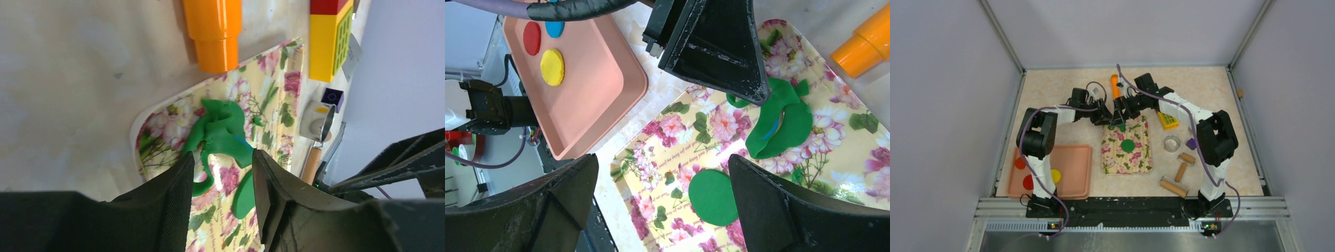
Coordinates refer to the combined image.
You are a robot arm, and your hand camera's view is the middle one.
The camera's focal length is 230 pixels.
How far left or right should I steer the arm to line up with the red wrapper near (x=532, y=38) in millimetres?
I'd say 256 millimetres to the left.
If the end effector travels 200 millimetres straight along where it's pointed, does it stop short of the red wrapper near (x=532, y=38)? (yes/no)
yes
